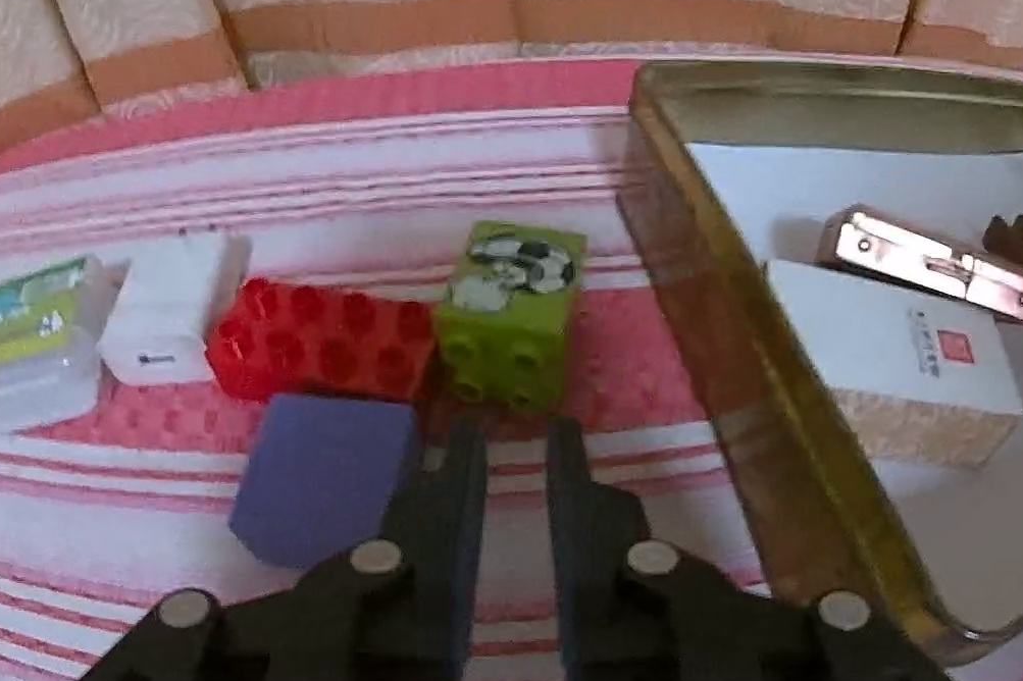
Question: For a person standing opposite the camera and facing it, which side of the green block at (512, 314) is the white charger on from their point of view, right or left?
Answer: Right

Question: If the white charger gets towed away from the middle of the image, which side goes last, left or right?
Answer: Right

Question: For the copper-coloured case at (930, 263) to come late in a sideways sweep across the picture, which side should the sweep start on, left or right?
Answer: Left

